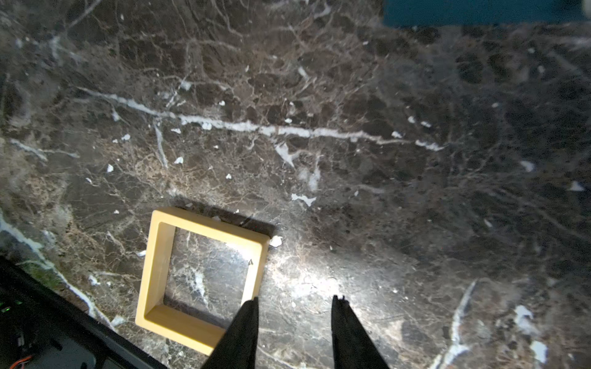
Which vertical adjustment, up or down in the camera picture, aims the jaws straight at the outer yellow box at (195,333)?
down
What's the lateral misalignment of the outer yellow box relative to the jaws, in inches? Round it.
left by 3
